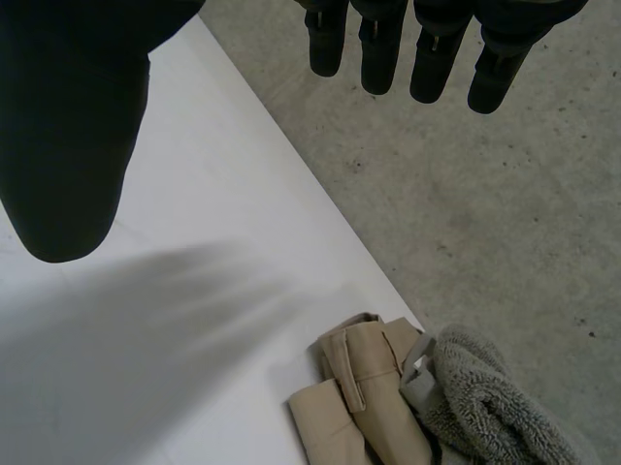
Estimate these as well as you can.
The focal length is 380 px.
**Question:** Guess how far point <557, 122> is from the lens. In centimetres, please. Number only.
**Answer:** 56.9

**Question:** ok so point <263, 133> and point <124, 315>, which one is further away from the camera in this shot
**Answer:** point <263, 133>

**Question:** What's the depth to point <571, 75>, in centimetres? Number only.
**Answer:** 55.8

**Question:** Of point <602, 294> and point <188, 357>, which has the smaller depth?
**Answer:** point <188, 357>

